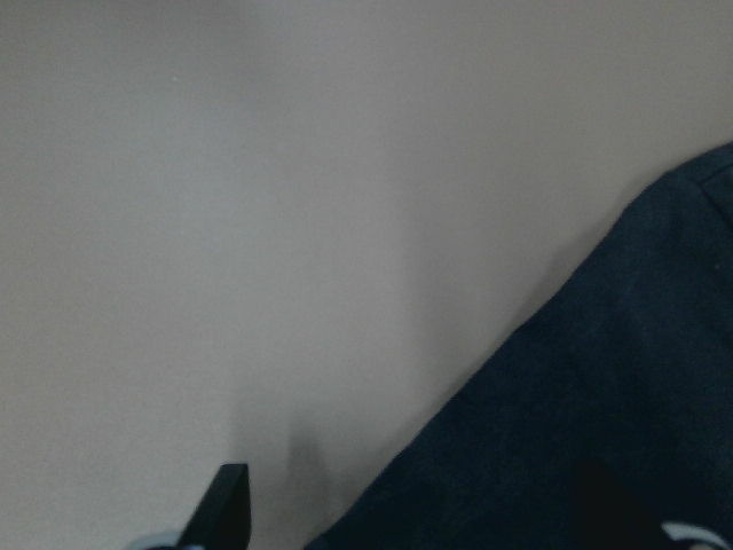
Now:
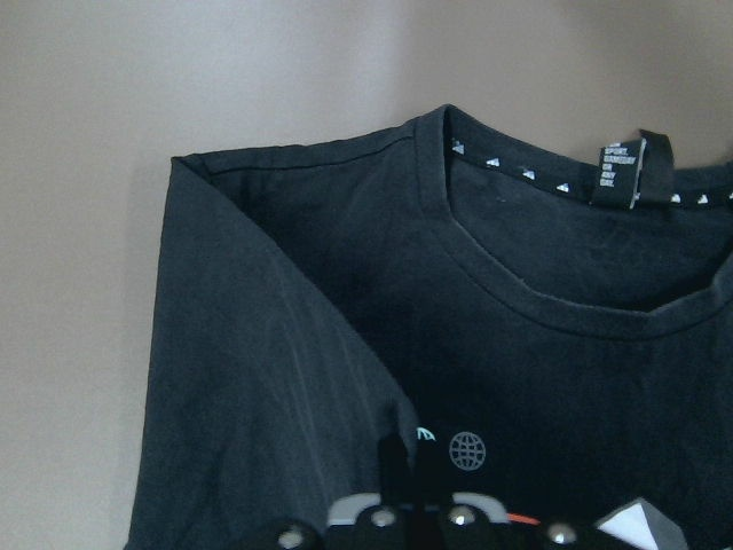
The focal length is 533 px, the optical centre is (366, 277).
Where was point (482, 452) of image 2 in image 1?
out of view
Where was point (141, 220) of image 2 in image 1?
[517, 271]
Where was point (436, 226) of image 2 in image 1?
out of view
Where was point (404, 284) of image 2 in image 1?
out of view
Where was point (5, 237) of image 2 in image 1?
[357, 313]
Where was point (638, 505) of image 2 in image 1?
out of view
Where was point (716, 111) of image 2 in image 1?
out of view
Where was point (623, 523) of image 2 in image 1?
out of view
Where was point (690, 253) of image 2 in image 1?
out of view
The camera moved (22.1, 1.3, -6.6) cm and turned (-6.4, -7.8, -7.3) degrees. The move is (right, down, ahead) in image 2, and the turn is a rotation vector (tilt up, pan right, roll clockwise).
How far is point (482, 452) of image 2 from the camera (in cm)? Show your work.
Match in image 1: out of view, so can't triangulate
Depth by eye ≈ 23.4 cm
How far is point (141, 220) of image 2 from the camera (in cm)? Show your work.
Match in image 1: (517, 271)
Lens distortion: small
Corrected for the turn = (517, 271) rotated by (6.4, 7.8, 7.3) degrees = (603, 235)
Parallax in x = 603 - 141 = 462 px
Pixels from centre = 603 - 366 = 237 px
Depth = (focal length * move right - pixels from centre * move ahead) / parallax = (533 * 22.1 - 237 * (-6.6)) / 462 = (11779.3 - (-1564.2)) / 462 = 13343.5 / 462 = 28.9 cm
